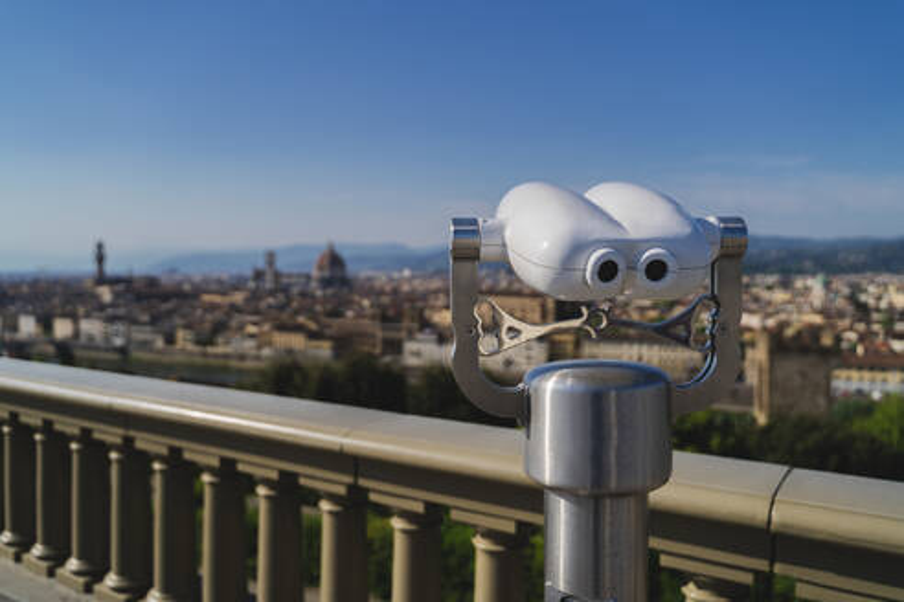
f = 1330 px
- How far is the white binocular housing at (x=599, y=243) from me, looking through this camera?
- 1.77 metres, roughly.
